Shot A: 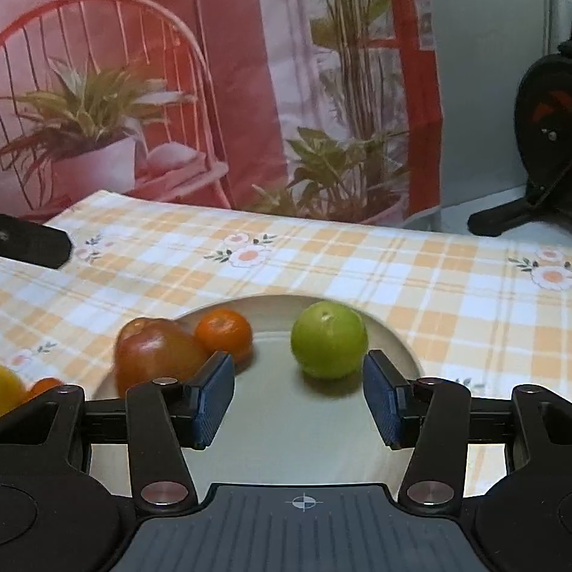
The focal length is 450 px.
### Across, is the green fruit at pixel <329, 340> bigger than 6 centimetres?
No.

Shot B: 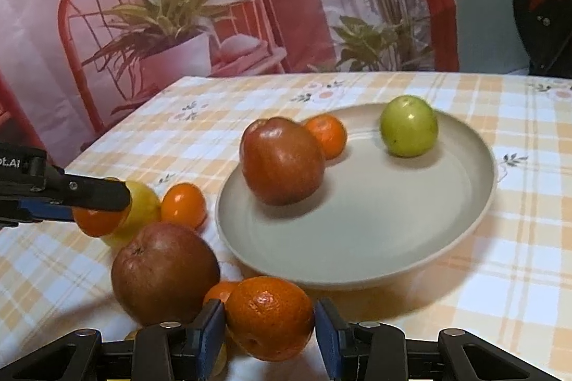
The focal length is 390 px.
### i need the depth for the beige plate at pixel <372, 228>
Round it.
Roughly 25 centimetres.

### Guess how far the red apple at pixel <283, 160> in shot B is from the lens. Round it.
Roughly 26 centimetres.

